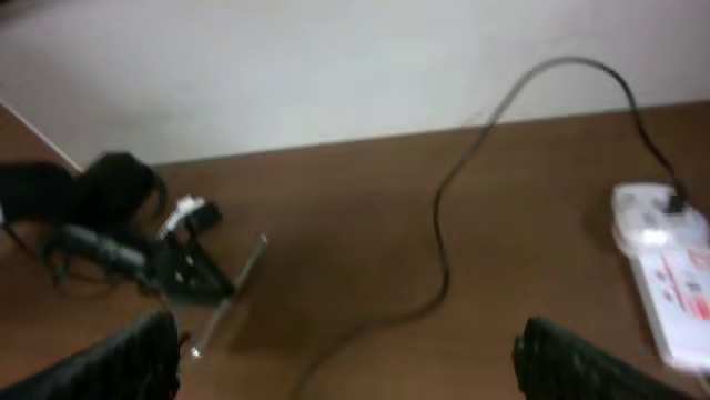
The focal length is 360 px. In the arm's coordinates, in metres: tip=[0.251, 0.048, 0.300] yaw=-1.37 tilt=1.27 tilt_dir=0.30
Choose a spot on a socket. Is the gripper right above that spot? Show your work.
Socket: pixel (666, 267)
Going straight down, the gripper lands: below the picture
Gap right in the picture: about 0.238 m
Gap up in the picture: about 0.169 m
Picture right, in the arm's axes = (cos(yaw), sin(yaw)) = (cos(-1.37), sin(-1.37)) = (0.199, -0.980)
Picture up, in the arm's axes = (-sin(yaw), cos(yaw)) = (0.980, 0.199)
Move = gap right * picture right + gap up * picture up = 0.238 * (0.199, -0.980) + 0.169 * (0.980, 0.199) = (0.213, -0.200) m
Goal = tip + move = (0.251, 0.048) + (0.213, -0.200) = (0.464, -0.152) m
Distance to move = sqrt(0.213^2 + (-0.200)^2) = 0.292 m
Lined up (within 0.02 m)? 0.292 >= 0.02, so no
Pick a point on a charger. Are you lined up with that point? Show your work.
Charger: pixel (439, 232)
Going straight down, the gripper lands: below the picture
Gap right in the picture: about 0.033 m
Gap up in the picture: about 0.288 m
Picture right, in the arm's axes = (cos(yaw), sin(yaw)) = (cos(-1.37), sin(-1.37)) = (0.199, -0.980)
Picture up, in the arm's axes = (-sin(yaw), cos(yaw)) = (0.980, 0.199)
Move = gap right * picture right + gap up * picture up = 0.033 * (0.199, -0.980) + 0.288 * (0.980, 0.199) = (0.289, 0.025) m
Goal = tip + move = (0.251, 0.048) + (0.289, 0.025) = (0.540, 0.073) m
Distance to move = sqrt(0.289^2 + 0.025^2) = 0.290 m
Lined up (within 0.02 m)? 0.290 >= 0.02, so no
